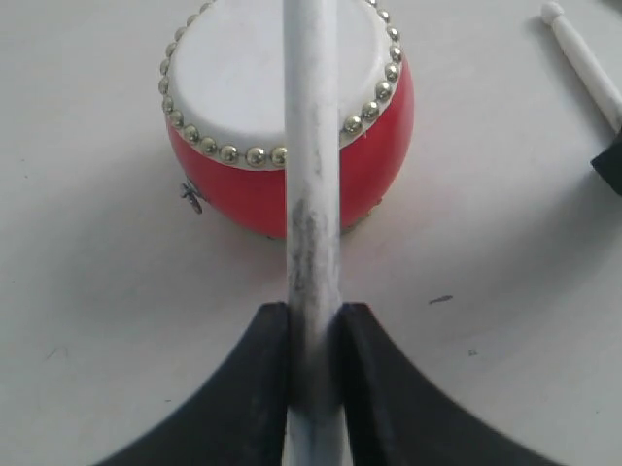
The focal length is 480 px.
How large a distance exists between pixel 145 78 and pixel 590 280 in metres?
0.347

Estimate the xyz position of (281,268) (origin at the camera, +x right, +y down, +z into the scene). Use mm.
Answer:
(-17, 36, 297)

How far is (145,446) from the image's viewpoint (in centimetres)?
6.2

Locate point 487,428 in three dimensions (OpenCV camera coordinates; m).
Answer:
(0.025, 0.030, 0.068)

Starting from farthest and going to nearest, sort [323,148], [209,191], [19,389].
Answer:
[19,389] > [209,191] > [323,148]

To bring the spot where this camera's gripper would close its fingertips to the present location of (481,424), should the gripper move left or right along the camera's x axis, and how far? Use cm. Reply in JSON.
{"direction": "right", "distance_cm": 2.3}

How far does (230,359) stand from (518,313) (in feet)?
0.726

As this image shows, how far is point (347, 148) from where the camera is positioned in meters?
0.220

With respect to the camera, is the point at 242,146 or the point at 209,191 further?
the point at 209,191

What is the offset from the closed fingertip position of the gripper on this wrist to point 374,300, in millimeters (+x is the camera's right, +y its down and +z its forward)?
(36, 20, 160)

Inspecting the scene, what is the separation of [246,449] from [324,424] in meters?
0.046

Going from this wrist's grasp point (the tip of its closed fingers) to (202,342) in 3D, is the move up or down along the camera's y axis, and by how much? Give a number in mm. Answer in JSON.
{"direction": "down", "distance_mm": 45}

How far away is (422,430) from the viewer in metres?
0.066

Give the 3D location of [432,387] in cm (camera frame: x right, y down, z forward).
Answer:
(2.1, 2.9, 8.0)

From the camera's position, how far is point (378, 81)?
0.726 feet

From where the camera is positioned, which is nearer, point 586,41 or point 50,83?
point 586,41

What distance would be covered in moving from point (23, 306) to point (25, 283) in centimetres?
1.5

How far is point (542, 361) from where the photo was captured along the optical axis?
0.253 m

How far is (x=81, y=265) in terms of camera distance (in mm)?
319

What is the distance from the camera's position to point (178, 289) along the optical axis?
0.301m

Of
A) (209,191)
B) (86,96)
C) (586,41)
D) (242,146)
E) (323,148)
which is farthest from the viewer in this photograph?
(86,96)

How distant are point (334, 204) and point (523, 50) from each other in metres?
0.304

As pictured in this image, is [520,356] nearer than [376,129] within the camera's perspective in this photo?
No

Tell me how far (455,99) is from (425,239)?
0.360 ft

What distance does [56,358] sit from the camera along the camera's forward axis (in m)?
0.291

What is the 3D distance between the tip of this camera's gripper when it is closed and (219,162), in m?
0.123

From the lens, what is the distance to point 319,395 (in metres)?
0.103
